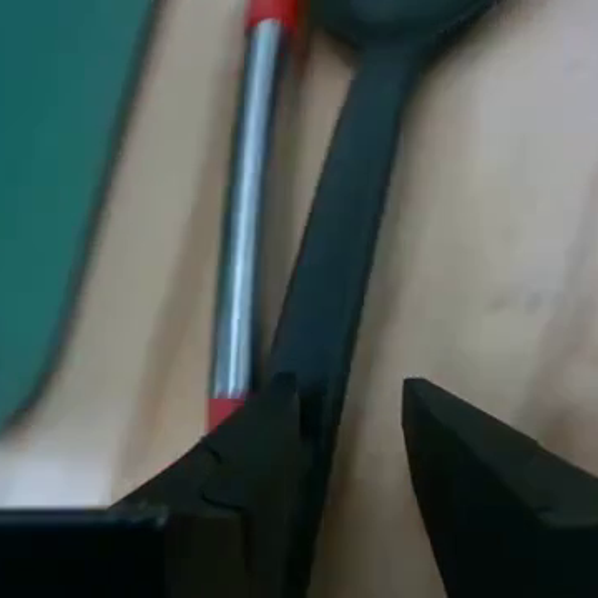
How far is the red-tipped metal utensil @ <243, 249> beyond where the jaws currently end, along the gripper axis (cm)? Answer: 4.4
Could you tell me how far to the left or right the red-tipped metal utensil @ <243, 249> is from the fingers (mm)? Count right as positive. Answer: -26
